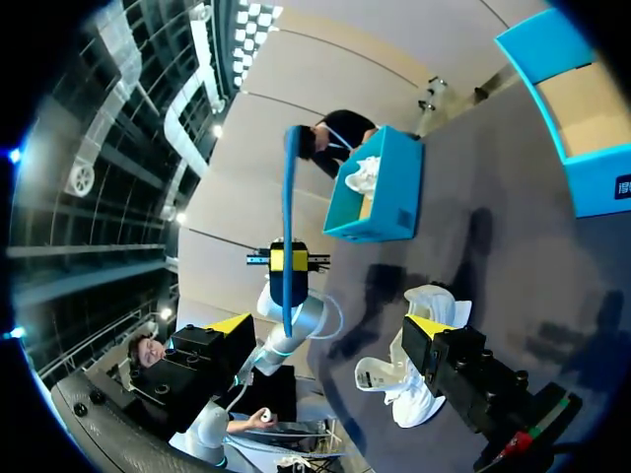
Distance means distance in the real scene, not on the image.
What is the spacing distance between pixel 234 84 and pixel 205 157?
90.92 inches

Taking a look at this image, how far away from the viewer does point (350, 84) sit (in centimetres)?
163.3

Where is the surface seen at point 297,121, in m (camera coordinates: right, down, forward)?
(-0.310, -1.156, 1.736)

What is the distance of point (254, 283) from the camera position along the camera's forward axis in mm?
1781

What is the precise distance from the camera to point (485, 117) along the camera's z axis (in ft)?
1.036

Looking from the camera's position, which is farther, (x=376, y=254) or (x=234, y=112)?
(x=234, y=112)

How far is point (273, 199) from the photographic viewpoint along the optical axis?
1.825 meters

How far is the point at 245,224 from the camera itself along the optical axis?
1678 mm

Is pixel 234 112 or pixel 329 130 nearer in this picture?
pixel 329 130

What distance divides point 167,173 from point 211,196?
445.6 centimetres

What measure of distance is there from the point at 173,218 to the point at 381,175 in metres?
6.218

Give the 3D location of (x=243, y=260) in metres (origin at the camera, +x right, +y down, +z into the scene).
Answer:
(-0.745, 0.159, 1.676)

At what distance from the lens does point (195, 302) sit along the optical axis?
174.5 cm

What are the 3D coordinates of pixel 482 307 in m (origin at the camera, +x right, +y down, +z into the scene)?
(0.260, 0.112, 0.270)

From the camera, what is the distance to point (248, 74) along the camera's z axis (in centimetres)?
142.1

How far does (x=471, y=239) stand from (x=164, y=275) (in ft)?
22.803

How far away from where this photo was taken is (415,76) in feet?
5.203

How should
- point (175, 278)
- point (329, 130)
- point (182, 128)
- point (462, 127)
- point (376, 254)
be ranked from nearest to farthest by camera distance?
point (462, 127)
point (376, 254)
point (329, 130)
point (182, 128)
point (175, 278)

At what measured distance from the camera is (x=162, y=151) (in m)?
3.604

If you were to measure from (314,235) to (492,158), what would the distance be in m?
1.672

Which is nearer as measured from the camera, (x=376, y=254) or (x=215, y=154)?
(x=376, y=254)

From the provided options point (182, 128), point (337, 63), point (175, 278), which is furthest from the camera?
point (175, 278)

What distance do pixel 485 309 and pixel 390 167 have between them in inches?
15.82
